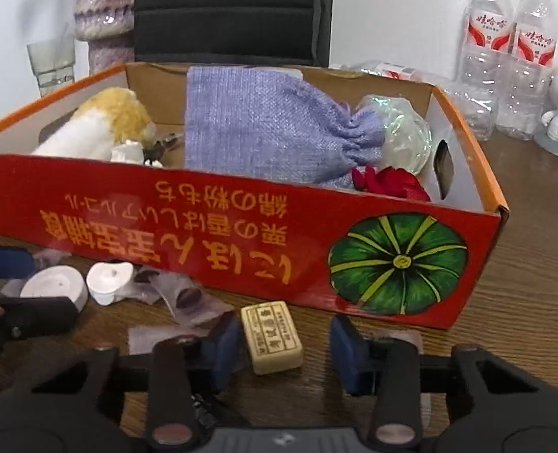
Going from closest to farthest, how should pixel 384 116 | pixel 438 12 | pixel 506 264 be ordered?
pixel 506 264 → pixel 384 116 → pixel 438 12

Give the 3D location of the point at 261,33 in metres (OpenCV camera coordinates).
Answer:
(-0.021, -0.230, 0.411)

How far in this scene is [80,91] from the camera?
311mm

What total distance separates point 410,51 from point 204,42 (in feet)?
0.92

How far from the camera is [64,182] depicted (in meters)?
0.18

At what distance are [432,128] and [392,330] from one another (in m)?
0.20

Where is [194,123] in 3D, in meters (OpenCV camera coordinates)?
(-0.049, -0.060, 0.211)

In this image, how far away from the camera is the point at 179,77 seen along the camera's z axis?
36.7cm

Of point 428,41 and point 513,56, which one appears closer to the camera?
point 513,56

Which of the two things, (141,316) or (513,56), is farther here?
(513,56)

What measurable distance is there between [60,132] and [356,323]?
22.4 centimetres

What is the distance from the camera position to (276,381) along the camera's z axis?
0.501 ft

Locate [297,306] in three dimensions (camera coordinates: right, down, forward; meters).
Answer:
(0.009, 0.040, 0.187)

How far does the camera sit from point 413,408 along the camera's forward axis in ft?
0.21

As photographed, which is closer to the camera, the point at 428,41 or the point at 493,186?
the point at 493,186

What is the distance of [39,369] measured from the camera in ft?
0.48

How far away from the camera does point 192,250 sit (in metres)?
0.18

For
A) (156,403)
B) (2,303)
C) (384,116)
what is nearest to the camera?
(156,403)

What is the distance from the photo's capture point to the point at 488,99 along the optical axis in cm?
39.5

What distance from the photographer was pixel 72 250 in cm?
21.1

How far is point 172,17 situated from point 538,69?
473 millimetres

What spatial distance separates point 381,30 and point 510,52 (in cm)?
18.1

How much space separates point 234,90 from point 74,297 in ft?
0.47
